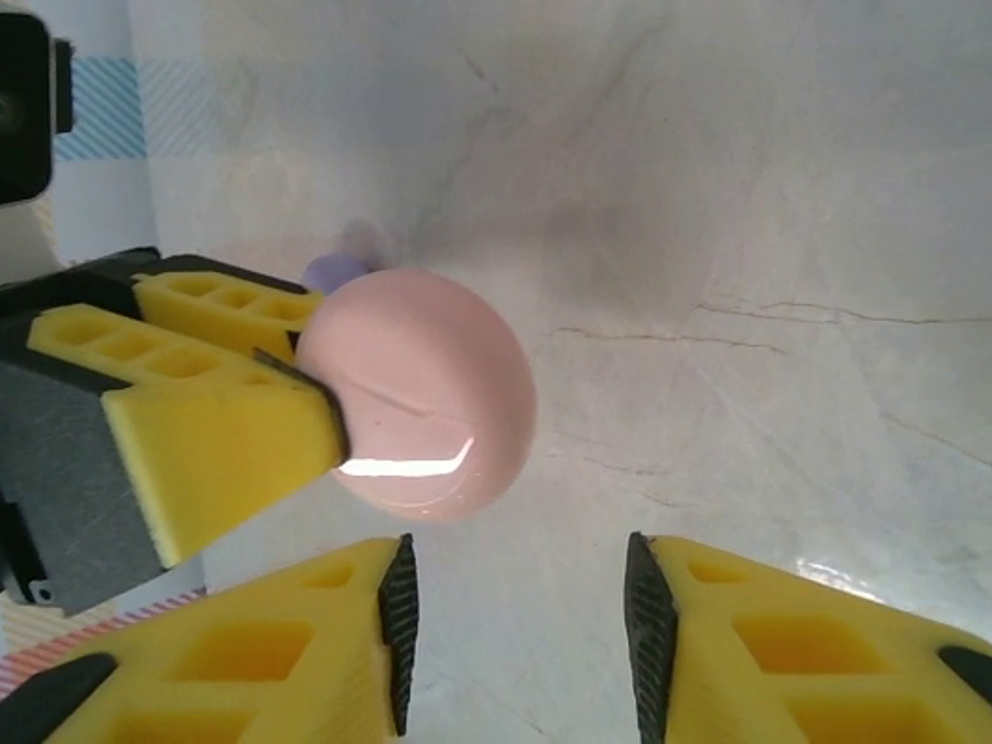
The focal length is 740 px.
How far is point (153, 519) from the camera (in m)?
0.127
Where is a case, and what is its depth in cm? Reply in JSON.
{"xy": [427, 409], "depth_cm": 12.8}
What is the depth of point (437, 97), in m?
0.215
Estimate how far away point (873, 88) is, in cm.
11.0
